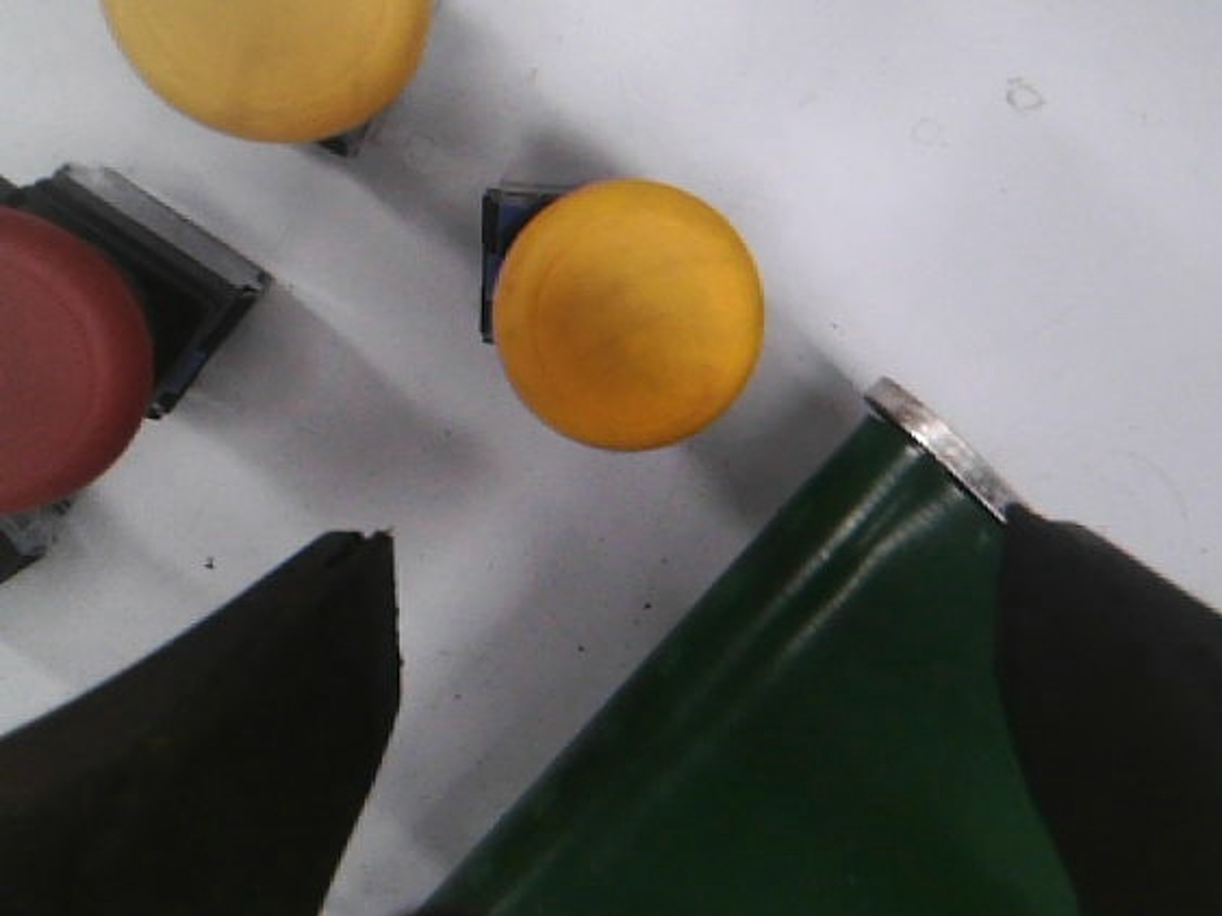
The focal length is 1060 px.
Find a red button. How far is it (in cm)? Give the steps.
Location: (74, 333)
Opposite edges: (75, 237), (75, 491)
Size in pixels = 491 − 237 = 254 px
True size ≈ 3.2 cm
Depth = focal length × true size ÷ size in pixels = 1060 × 3.2 ÷ 254 = 13.4 cm
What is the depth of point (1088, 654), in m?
0.099
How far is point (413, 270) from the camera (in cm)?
21.0
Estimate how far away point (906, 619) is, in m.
0.168
